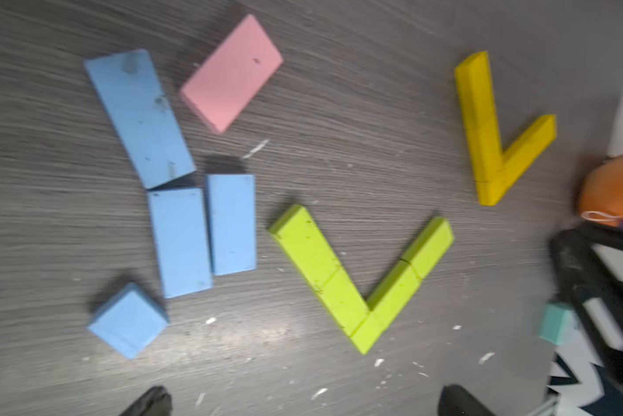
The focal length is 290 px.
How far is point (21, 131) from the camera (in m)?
0.14
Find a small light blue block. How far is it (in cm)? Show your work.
Position in the image: (176, 206)
Edge pixels: (174, 189), (188, 293)
Size in the image = √((188 - 174)² + (293 - 189)²) = 105 px
Real size ≈ 6.1 cm
Distance from the camera = focal length · real size / size in the image = 290 · 6.1 / 105 = 16.8 cm
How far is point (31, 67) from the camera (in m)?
0.14
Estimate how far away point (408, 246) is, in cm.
29.5
